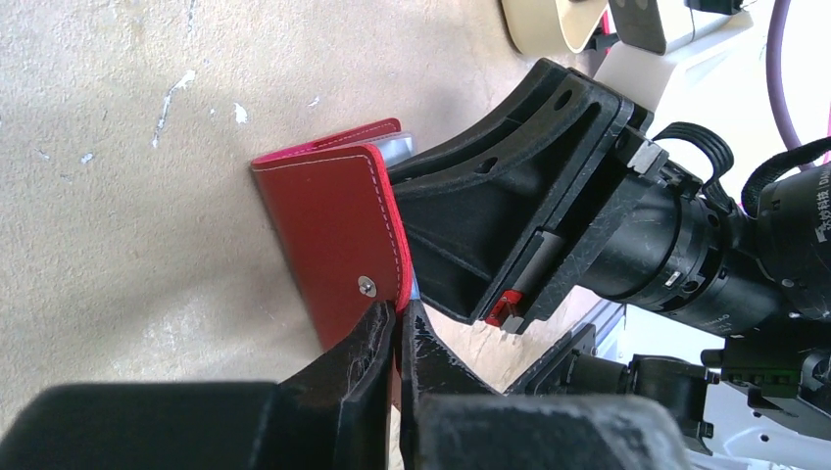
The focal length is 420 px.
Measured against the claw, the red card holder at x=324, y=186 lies left.
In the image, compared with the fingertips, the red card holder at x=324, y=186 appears higher.
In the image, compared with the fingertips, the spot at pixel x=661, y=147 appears higher.
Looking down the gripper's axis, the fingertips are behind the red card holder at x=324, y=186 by 0.026 meters.
